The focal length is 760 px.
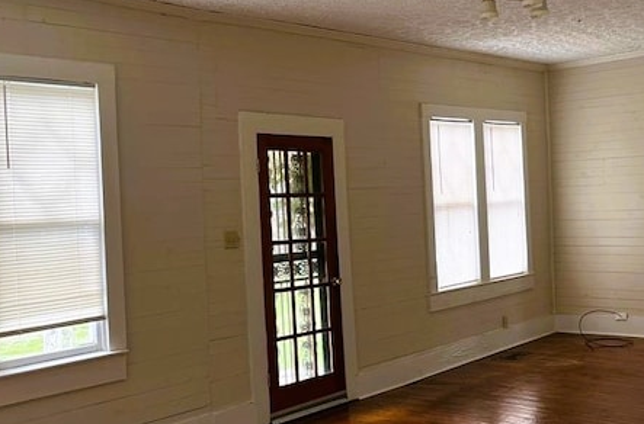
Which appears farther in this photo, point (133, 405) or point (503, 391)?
point (503, 391)

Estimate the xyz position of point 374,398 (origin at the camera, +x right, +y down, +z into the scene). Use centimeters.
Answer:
(40, 143, 574)

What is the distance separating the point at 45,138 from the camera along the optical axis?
3.92 m

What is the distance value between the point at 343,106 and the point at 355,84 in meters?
0.24

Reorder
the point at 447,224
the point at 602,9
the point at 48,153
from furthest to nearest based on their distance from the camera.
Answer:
1. the point at 447,224
2. the point at 602,9
3. the point at 48,153

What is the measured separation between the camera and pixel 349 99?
19.1ft

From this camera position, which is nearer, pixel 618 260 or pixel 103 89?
pixel 103 89

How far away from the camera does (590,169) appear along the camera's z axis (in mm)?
7955

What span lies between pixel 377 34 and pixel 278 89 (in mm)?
1087

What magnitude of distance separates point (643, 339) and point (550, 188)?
179 cm

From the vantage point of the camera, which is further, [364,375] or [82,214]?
[364,375]

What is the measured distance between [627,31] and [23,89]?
16.0 feet

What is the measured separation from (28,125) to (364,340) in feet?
10.0

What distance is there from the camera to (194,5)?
4604 mm

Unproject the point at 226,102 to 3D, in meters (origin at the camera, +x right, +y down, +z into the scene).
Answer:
(-0.62, -0.71, 4.91)

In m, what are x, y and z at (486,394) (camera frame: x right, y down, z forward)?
(1.24, 1.38, 5.72)

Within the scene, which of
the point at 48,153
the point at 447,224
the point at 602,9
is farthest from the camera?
the point at 447,224

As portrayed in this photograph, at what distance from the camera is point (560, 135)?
26.8 feet

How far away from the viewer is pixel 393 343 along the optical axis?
6.08m

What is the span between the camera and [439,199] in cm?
666

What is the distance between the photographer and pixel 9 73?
12.4ft

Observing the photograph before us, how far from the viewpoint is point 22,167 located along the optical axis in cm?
382

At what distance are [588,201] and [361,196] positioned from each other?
3.23m
